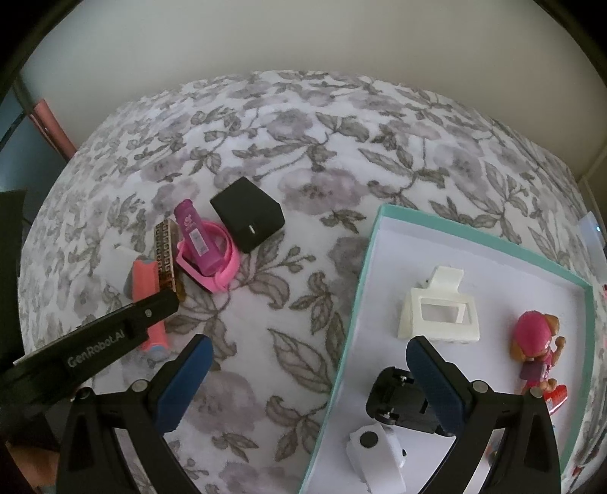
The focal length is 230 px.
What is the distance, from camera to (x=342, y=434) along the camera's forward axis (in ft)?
0.423

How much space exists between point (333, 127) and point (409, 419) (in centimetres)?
28.3

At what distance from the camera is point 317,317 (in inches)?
6.42

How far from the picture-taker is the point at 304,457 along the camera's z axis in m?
0.125

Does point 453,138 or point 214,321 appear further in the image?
point 453,138

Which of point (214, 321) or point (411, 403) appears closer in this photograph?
point (411, 403)

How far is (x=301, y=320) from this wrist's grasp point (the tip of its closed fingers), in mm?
34

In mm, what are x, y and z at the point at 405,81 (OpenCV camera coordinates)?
(176, -333, 292)

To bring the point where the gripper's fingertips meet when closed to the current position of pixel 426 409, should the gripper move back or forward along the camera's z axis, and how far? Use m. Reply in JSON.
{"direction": "back", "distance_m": 0.023}

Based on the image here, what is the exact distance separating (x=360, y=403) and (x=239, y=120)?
13.50 inches

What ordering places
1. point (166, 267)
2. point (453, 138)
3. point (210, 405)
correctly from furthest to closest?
1. point (453, 138)
2. point (166, 267)
3. point (210, 405)

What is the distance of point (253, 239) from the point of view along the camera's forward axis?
0.582 feet

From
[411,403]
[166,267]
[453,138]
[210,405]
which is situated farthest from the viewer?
[453,138]

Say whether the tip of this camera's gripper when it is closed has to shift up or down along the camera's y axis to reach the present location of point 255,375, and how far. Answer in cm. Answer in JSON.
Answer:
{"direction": "down", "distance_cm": 4.0}

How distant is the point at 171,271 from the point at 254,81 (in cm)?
36.9

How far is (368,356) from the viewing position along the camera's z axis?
14.8 centimetres

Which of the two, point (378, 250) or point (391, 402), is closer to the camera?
point (391, 402)

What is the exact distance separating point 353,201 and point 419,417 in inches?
6.86

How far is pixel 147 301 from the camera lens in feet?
0.419

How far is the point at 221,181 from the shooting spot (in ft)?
0.723

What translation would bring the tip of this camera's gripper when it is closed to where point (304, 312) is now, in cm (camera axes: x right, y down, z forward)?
(-0.3, -0.4, 3.6)

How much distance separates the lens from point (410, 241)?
0.569 ft

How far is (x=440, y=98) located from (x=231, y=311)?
17.19 inches

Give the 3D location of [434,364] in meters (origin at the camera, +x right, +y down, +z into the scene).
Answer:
(0.050, 0.038, 0.076)

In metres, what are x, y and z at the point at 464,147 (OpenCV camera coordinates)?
(0.200, -0.154, 0.220)

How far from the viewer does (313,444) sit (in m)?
0.129

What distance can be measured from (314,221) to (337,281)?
0.181ft
